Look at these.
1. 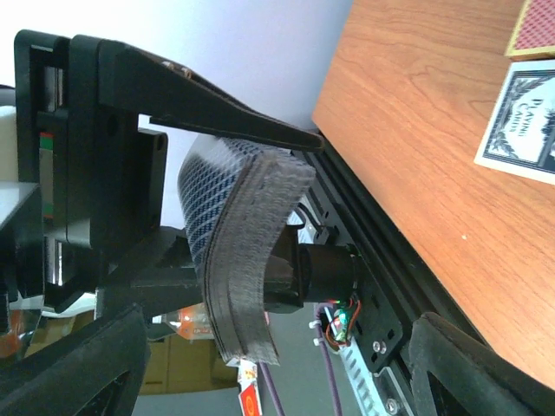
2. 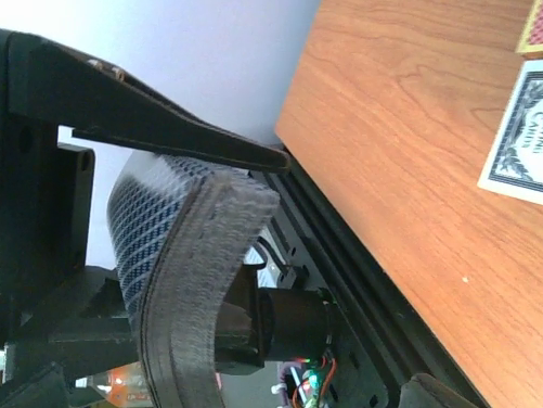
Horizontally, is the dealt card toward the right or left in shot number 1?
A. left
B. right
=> B
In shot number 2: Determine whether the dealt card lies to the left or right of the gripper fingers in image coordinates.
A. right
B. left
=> A
